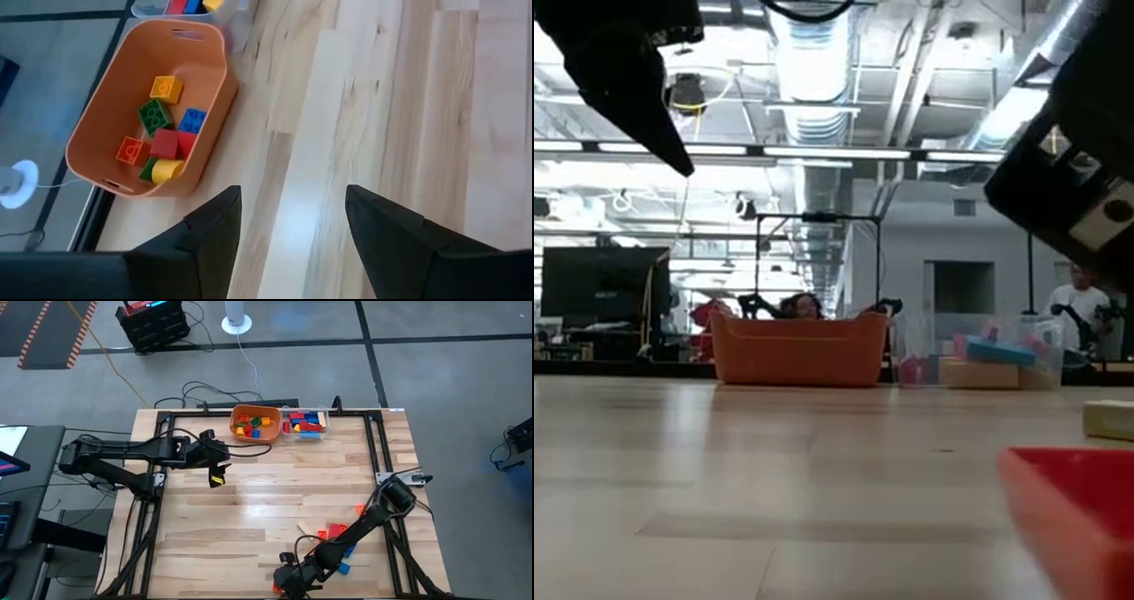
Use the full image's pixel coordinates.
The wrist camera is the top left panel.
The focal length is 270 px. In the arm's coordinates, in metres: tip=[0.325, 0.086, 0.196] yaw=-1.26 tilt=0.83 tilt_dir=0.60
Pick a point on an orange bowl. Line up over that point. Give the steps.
Orange bowl: pixel (109, 99)
Where the gripper would land: (335, 245)
Gap right in the image ≈ -0.247 m
Gap up in the image ≈ 0.171 m
Image right, in the arm's axes = (cos(yaw), sin(yaw)) = (cos(-1.26), sin(-1.26)) = (0.306, -0.952)
Image up, in the arm's axes = (-sin(yaw), cos(yaw)) = (0.952, 0.306)
Move = gap right × image right + gap up × image up = -0.247 × (0.306, -0.952) + 0.171 × (0.952, 0.306) = (0.087, 0.287) m
Target = tip + move = (0.325, 0.086) + (0.087, 0.287) = (0.412, 0.373) m
Distance to move = √(0.087² + 0.287²) = 0.300 m
Lined up to begin with (within 0.02 m)? 0.300 ≥ 0.02, so no
